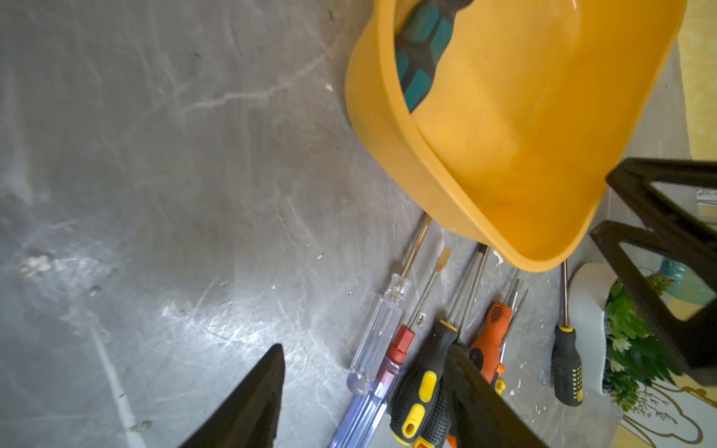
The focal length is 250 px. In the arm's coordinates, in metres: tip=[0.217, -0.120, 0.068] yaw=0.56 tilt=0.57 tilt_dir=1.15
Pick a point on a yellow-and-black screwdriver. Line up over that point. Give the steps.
Yellow-and-black screwdriver: at (566, 357)
Where the gripper would land: (310, 290)
Offset right in the image ~ 0.305 m
Offset up in the image ~ -0.139 m
Image right, in the arm's axes = (cos(yaw), sin(yaw)) = (cos(0.56), sin(0.56)) = (0.847, 0.531)
Image up, in the arm's axes = (-sin(yaw), cos(yaw)) = (-0.531, 0.847)
Move = offset right * image right + offset up * image up = 0.305 * (0.847, 0.531) + (-0.139) * (-0.531, 0.847) = (0.332, 0.044) m
New position = tip + move = (0.217, -0.120) + (0.332, 0.044) = (0.549, -0.076) m
Length of the move = sqrt(0.332**2 + 0.044**2) = 0.335 m
Lined up to begin with (within 0.02 m)? 0.335 >= 0.02, so no
